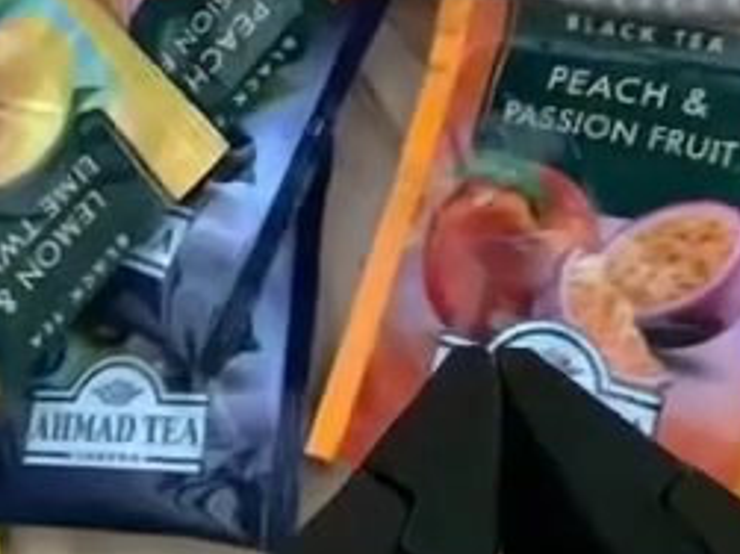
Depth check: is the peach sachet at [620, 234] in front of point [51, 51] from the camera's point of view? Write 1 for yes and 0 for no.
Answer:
1
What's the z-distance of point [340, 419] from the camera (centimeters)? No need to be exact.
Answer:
14
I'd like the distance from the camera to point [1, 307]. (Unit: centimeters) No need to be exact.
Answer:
16
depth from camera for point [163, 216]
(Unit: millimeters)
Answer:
154
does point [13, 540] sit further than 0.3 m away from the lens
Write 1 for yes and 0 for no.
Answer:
0
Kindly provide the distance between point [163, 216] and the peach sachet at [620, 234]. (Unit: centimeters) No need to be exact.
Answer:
7
